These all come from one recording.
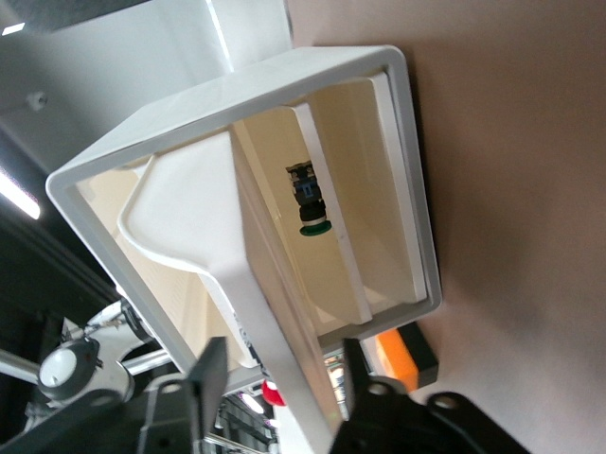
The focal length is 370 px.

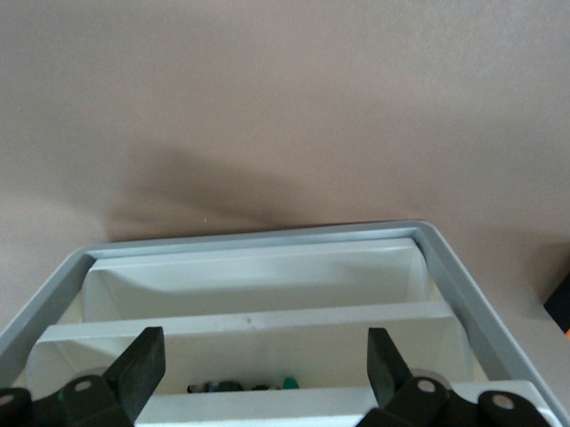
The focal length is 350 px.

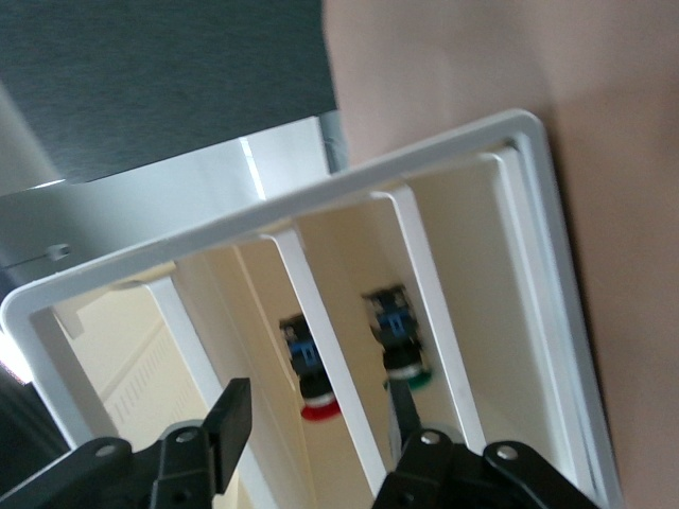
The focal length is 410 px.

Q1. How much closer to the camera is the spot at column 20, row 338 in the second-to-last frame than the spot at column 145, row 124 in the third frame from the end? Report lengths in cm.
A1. 14.7

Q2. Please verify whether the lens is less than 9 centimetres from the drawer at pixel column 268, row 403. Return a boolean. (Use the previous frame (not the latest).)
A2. False

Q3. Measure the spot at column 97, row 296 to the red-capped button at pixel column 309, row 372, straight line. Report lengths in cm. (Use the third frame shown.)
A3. 14.9

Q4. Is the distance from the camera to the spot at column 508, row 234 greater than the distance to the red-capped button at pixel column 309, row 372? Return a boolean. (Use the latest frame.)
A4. False

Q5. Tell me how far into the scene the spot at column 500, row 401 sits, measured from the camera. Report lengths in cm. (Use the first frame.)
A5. 34.6

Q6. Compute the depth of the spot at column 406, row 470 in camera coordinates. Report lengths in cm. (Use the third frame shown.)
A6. 9.5

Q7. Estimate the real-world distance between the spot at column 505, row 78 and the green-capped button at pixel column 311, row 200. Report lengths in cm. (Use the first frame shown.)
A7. 23.2

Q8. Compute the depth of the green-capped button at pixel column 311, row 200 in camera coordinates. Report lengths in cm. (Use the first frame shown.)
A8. 39.8

